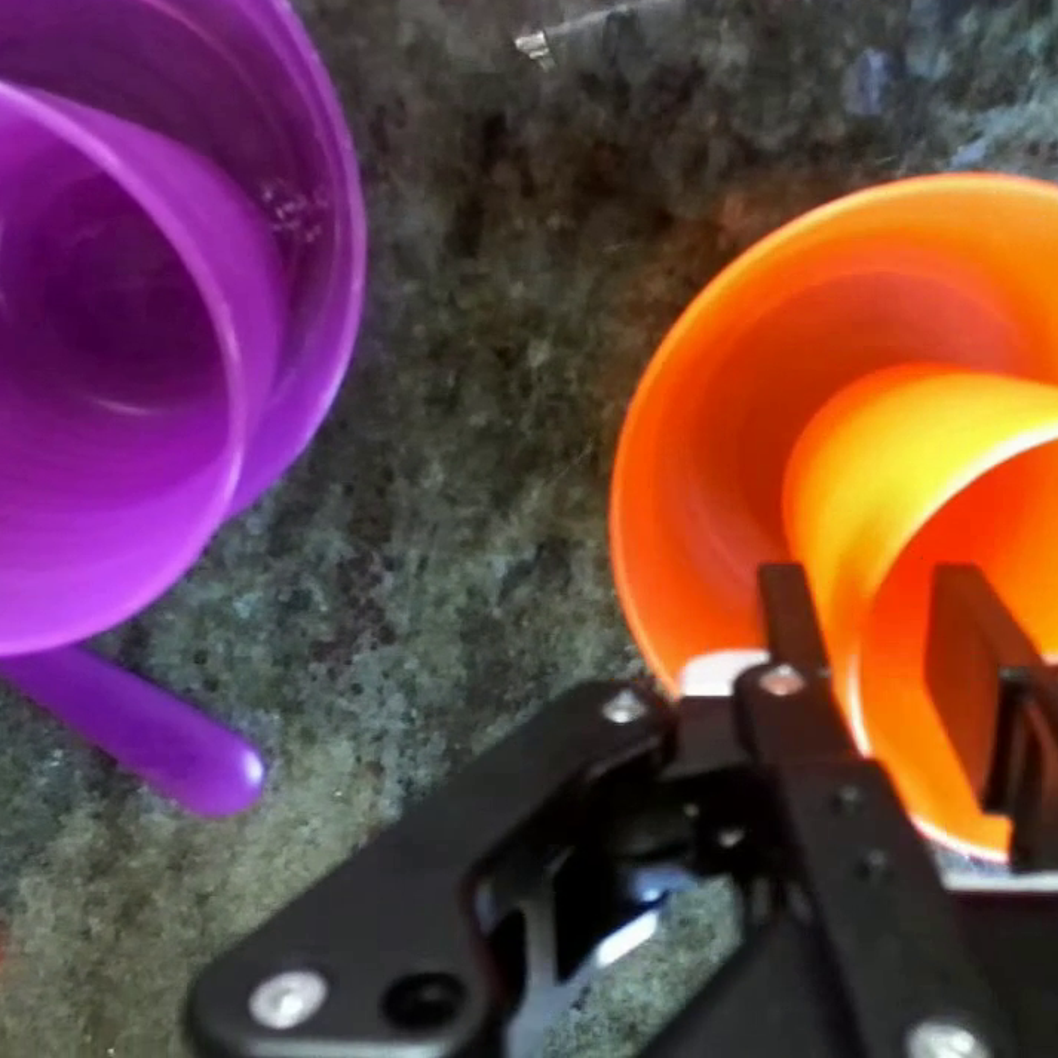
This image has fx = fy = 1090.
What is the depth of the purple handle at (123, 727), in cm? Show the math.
Real span ≈ 1.9 cm
Edges: (108, 753), (150, 683)
Span in pixels = √((150 - 108)² + (753 - 683)²) = 82 px
Depth = focal length · real span / span in pixels = 1090 · 1.9 / 82 = 25.3 cm
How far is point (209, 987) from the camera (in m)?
0.08
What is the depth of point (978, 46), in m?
0.22
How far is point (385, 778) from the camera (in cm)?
26.0
